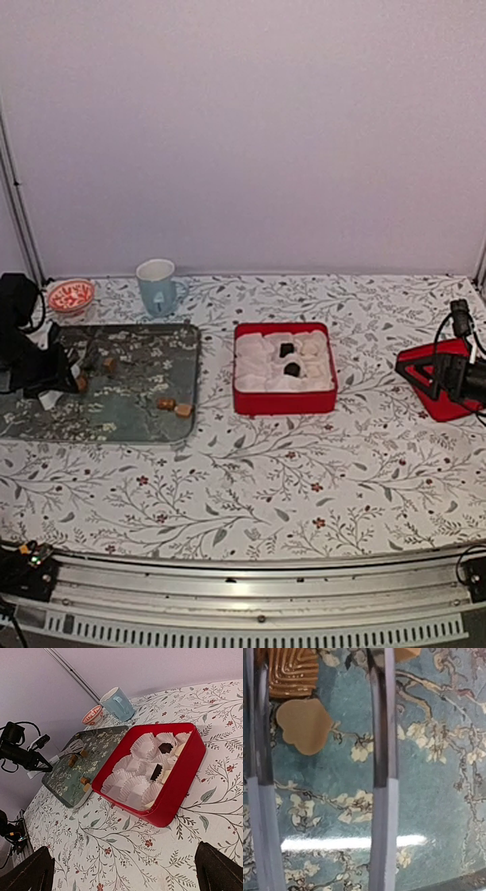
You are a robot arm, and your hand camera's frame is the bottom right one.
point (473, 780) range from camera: 19.1 centimetres.
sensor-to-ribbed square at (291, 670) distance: 10.9 centimetres.
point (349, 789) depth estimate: 15.0 centimetres.
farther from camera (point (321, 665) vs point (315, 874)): Point (315, 874).
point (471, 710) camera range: 17.6 centimetres.
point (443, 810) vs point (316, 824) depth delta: 3.8 centimetres.
